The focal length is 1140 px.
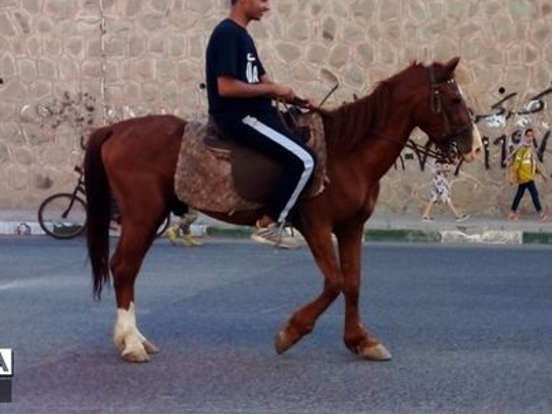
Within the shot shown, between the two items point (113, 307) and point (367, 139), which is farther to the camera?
point (113, 307)

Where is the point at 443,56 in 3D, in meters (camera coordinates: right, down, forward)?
(3.01, -2.70, 20.68)

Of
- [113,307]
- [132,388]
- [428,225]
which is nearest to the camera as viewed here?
[132,388]

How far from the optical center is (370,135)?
23.7 feet

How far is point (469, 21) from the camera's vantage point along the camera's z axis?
67.5 feet

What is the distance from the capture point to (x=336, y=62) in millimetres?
20683

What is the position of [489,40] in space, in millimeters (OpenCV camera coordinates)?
(3814, -2973, 20544)

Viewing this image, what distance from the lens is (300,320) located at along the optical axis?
7032 millimetres

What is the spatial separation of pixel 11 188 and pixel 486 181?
8.70 m

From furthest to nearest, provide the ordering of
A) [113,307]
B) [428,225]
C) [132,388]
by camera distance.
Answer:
[428,225], [113,307], [132,388]

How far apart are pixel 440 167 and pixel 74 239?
21.9ft

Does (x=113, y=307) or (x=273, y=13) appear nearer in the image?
(x=113, y=307)

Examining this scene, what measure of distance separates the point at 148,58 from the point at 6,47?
8.78ft

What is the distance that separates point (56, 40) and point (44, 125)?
159 centimetres

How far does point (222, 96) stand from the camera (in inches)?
275

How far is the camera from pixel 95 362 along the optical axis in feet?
23.4

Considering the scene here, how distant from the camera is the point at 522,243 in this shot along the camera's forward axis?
708 inches

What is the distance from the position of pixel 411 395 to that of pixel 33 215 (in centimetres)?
1415

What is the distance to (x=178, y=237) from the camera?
16517 mm

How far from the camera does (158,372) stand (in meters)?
6.87

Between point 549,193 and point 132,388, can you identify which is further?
point 549,193

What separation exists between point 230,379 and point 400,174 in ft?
46.5

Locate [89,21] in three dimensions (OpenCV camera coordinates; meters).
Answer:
(-3.43, -3.42, 20.91)
